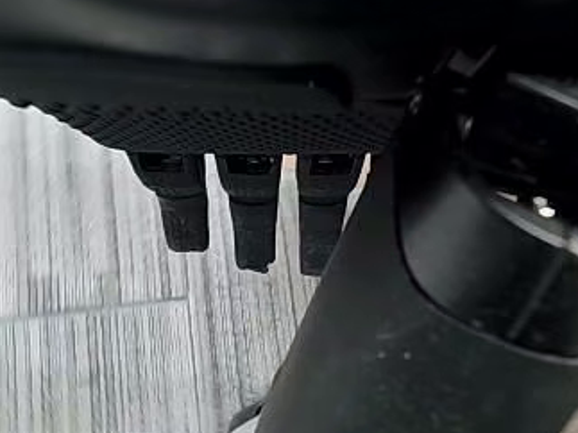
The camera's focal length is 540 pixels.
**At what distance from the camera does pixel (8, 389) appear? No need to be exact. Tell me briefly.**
Pixel (8, 389) is at a depth of 58 centimeters.

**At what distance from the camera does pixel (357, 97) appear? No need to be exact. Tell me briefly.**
Pixel (357, 97) is at a depth of 7 centimeters.

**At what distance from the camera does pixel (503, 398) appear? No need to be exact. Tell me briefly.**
Pixel (503, 398) is at a depth of 6 centimeters.

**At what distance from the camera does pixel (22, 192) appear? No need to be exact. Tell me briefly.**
Pixel (22, 192) is at a depth of 65 centimeters.

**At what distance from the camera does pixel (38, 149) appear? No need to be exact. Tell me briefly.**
Pixel (38, 149) is at a depth of 67 centimeters.

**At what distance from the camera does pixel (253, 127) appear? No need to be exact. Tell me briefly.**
Pixel (253, 127) is at a depth of 8 centimeters.

